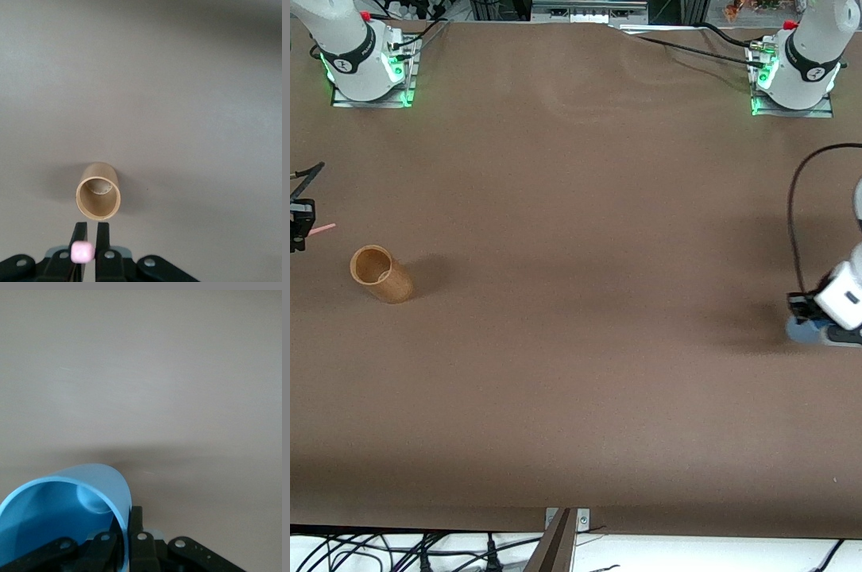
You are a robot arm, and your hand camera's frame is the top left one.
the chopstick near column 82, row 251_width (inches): 0.5
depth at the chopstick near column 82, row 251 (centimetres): 11.8
